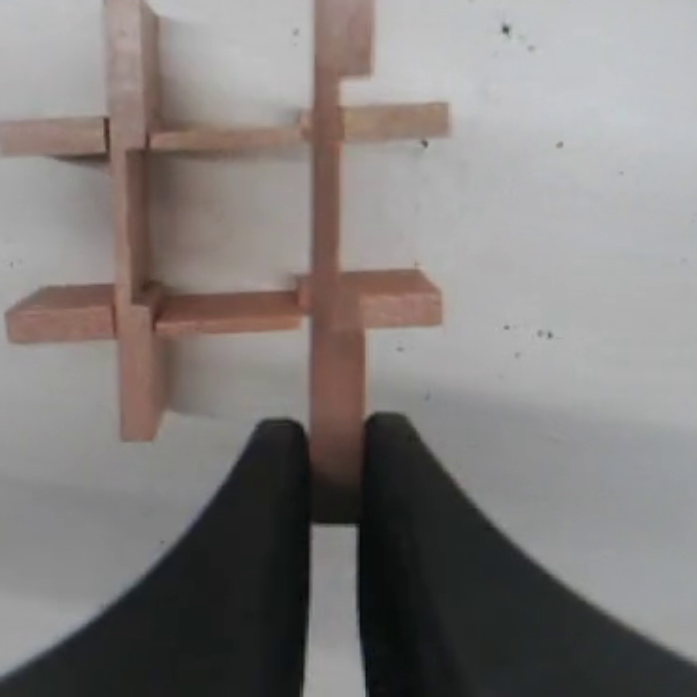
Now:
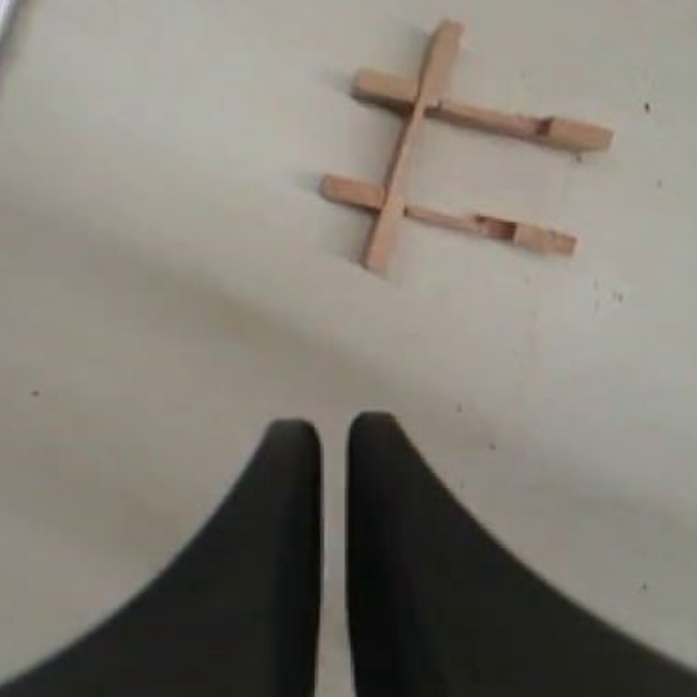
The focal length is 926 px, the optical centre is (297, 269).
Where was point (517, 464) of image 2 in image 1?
hidden
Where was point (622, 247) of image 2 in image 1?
[520, 265]
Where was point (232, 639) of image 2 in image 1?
on the gripper
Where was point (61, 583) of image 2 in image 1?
out of view
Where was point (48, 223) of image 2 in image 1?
out of view
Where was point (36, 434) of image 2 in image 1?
out of view
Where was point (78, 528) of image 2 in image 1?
out of view
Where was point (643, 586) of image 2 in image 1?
out of view
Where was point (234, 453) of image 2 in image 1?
out of view
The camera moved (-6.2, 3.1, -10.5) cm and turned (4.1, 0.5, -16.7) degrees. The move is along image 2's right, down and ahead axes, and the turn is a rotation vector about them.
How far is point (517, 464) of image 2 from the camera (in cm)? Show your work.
Match in image 1: hidden, so can't triangulate
Depth by eye ≈ 29.4 cm
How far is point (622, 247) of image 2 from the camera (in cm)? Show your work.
Match in image 1: (520, 265)
Lens distortion: small
Without the rotation = (520, 265) rotated by (-4.1, -0.5, 16.7) degrees = (495, 394)
Parallax in y = 394 - 247 = 147 px
Pixels from centre = 394 - 269 = 125 px
Depth = (focal length * move down - pixels from centre * move ahead) / parallax = (926 * 3.1 - 125 * (-10.5)) / 147 = (2870.6 - (-1312.5)) / 147 = 4183.1 / 147 = 28.5 cm
